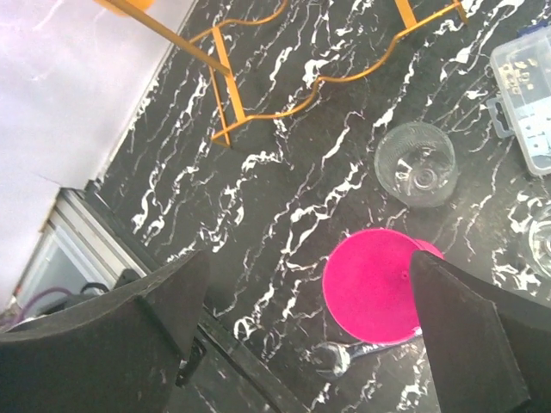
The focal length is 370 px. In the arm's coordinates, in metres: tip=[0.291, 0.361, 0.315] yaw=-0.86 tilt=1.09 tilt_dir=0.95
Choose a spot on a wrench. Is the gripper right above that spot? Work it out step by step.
Wrench: pixel (331, 356)
Spot straight below the gripper: (389, 264)
Offset right in the picture ~ -0.108 m
Offset up in the picture ~ -0.104 m
Picture right, in the arm's axes = (cos(yaw), sin(yaw)) = (cos(-0.86), sin(-0.86)) = (0.652, -0.758)
Picture up, in the arm's axes = (-sin(yaw), cos(yaw)) = (0.758, 0.652)
Move = offset right * picture right + offset up * picture up = -0.108 * (0.652, -0.758) + (-0.104) * (0.758, 0.652) = (-0.149, 0.014) m
Target = tip + move = (0.291, 0.361) + (-0.149, 0.014) = (0.142, 0.375) m
Length of the move = sqrt((-0.149)**2 + 0.014**2) = 0.150 m
Lined up (within 0.02 m)? 0.150 >= 0.02, so no
